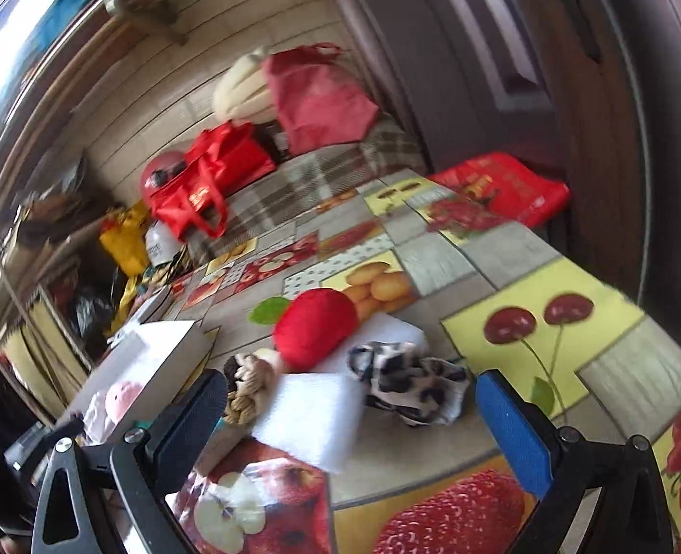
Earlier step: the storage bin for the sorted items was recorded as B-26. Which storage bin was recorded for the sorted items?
B-26
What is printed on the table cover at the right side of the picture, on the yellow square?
A pair of cherries
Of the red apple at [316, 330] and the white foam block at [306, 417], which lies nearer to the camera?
the white foam block
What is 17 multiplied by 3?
51
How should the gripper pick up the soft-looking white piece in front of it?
Grip it gently by its sides
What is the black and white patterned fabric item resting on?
It is resting on the table with the fruit-print cover.
